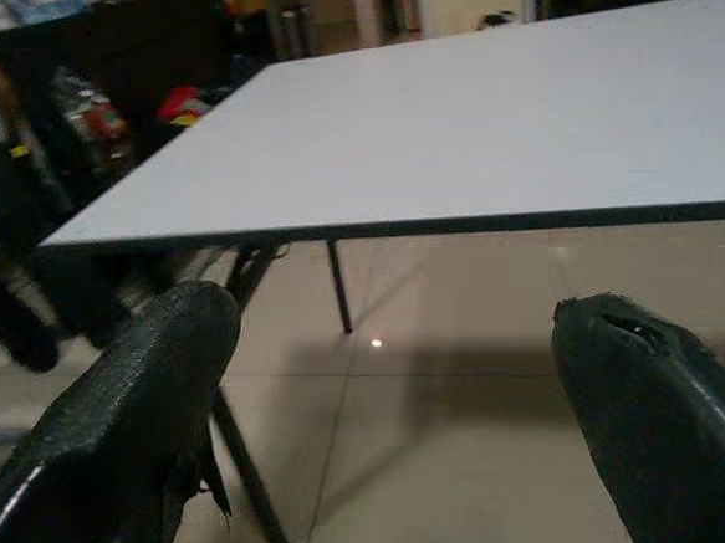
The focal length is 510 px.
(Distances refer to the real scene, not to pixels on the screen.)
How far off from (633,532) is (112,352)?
8.2cm

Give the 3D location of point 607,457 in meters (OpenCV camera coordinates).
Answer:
(0.040, 0.031, 0.083)

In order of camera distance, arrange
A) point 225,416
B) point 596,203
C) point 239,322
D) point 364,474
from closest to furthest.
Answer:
point 239,322
point 596,203
point 225,416
point 364,474

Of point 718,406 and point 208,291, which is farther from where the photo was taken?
point 208,291

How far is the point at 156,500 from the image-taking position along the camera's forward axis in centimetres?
6.6

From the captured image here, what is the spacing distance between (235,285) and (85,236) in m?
0.240

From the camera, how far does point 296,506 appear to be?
884 millimetres

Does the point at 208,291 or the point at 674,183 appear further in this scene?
the point at 674,183

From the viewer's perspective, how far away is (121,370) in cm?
6.6

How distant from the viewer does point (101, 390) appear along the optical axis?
0.205 feet

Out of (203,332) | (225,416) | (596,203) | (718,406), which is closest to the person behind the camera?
(718,406)

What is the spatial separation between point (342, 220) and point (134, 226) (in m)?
0.211

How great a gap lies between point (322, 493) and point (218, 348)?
2.907 feet

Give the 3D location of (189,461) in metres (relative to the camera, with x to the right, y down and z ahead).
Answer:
(-0.026, 0.028, 0.075)

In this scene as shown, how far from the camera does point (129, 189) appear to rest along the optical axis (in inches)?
21.62

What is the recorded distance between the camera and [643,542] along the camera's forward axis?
76mm

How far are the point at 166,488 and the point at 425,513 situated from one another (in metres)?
0.853

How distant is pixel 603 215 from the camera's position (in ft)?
1.102

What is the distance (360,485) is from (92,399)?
90.5 centimetres

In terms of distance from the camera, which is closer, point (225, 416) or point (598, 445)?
point (598, 445)

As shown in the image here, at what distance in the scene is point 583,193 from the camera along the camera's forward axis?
357 mm

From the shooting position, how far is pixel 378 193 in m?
0.418

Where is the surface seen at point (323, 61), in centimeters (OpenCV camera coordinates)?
(-6.7, -36.4, 86.9)
